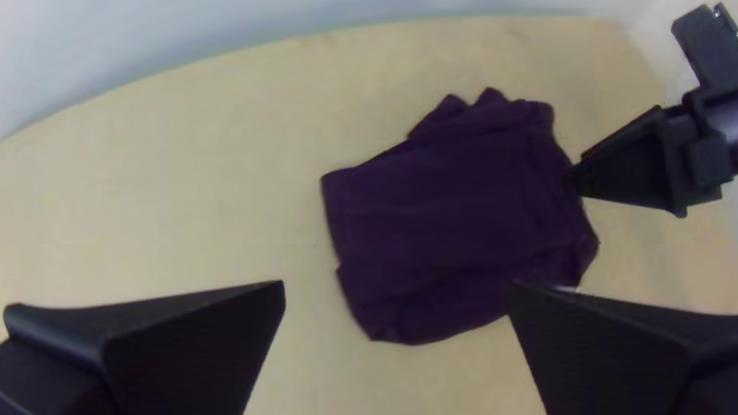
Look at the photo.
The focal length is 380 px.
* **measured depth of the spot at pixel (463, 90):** 18 inches.
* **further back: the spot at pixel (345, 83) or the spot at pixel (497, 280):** The spot at pixel (345, 83).
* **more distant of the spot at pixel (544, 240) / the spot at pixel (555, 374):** The spot at pixel (544, 240).
